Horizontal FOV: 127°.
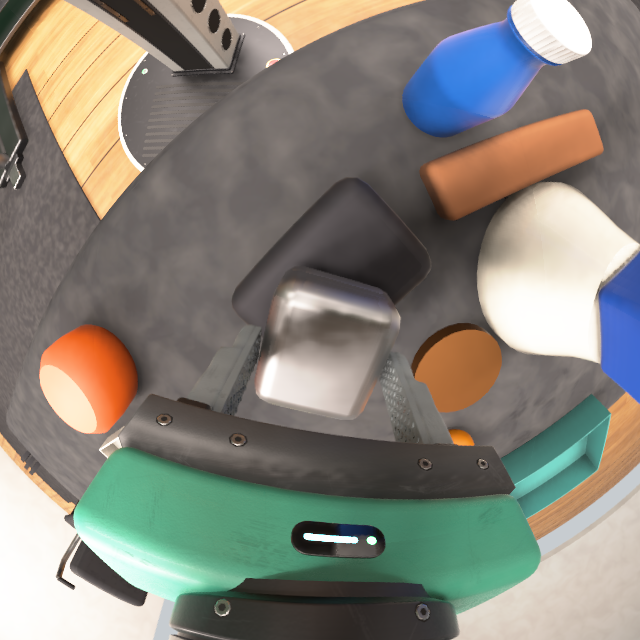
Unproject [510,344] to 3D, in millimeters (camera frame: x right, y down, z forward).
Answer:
(188, 24, 241)

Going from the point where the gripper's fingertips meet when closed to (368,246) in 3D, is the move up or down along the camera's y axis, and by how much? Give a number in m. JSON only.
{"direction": "up", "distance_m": 0.065}

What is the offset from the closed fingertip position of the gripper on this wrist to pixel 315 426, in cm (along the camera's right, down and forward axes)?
(-0.7, 10.0, 14.7)

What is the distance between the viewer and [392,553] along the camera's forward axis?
0.043 m

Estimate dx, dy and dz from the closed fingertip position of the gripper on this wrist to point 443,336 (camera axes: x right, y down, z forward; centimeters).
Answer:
(11.2, -0.4, 8.5)

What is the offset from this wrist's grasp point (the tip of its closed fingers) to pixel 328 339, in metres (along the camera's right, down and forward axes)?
(0.002, -0.010, -0.020)

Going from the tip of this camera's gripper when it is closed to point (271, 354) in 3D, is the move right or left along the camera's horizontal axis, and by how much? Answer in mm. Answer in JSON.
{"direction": "left", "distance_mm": 27}

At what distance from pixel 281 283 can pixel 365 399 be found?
0.267 feet

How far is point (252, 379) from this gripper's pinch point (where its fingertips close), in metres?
0.147

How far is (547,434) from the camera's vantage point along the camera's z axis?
31.6 centimetres

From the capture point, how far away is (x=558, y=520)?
7.303ft

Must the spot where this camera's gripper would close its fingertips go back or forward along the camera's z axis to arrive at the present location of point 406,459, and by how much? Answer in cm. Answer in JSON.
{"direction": "back", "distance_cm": 9.4}

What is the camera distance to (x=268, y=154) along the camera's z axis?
0.666 feet

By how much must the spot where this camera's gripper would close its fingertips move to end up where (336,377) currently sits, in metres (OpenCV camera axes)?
(0.007, 0.011, -0.011)

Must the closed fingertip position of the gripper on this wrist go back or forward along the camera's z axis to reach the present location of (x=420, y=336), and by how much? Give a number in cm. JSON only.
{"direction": "forward", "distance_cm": 10.1}

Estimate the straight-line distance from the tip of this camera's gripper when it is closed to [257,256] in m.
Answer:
0.117

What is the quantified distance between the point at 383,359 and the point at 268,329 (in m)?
0.063

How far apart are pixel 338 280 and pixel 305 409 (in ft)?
0.252

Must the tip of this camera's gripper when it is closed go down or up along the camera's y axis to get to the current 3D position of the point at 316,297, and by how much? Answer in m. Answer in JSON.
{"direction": "up", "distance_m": 0.030}

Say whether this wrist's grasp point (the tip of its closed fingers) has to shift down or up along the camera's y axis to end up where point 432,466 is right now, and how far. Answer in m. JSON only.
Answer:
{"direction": "down", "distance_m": 0.021}
